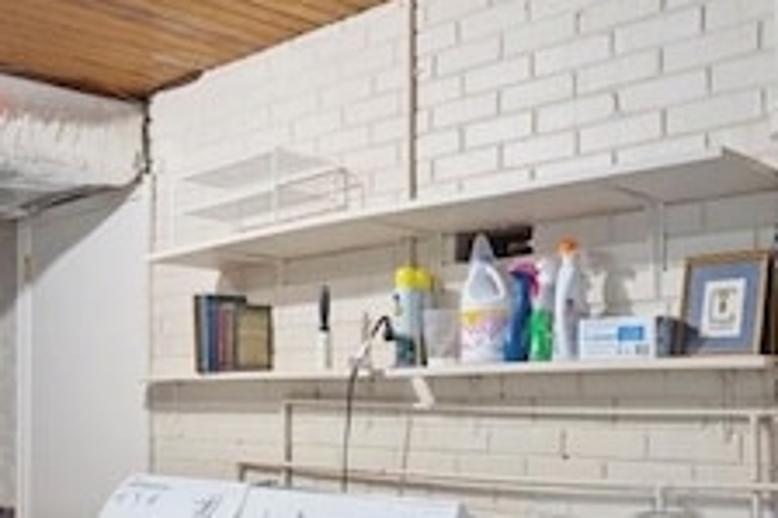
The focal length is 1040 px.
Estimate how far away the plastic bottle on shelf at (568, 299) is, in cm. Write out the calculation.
Endpoints: (573, 239), (564, 361)
Real size ≈ 28.8 cm
Apparent size = √((573 − 564)² + (361 − 239)²) = 122 px
Depth = focal length × real size / apparent size = 1040 × 28.8 / 122 = 245.5 cm
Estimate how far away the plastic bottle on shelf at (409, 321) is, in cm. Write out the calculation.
Endpoints: (414, 264), (407, 366)
Real size ≈ 27.6 cm
Apparent size = √((414 − 407)² + (366 − 264)²) = 102 px
Depth = focal length × real size / apparent size = 1040 × 27.6 / 102 = 281.4 cm
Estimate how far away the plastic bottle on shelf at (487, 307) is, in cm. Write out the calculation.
Endpoints: (483, 233), (483, 365)
Real size ≈ 32.9 cm
Apparent size = 365 − 233 = 132 px
Depth = focal length × real size / apparent size = 1040 × 32.9 / 132 = 259.2 cm
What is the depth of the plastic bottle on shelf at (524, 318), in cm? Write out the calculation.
Endpoints: (525, 261), (523, 362)
Real size ≈ 25.0 cm
Apparent size = √((525 − 523)² + (362 − 261)²) = 101 px
Depth = focal length × real size / apparent size = 1040 × 25.0 / 101 = 257.4 cm
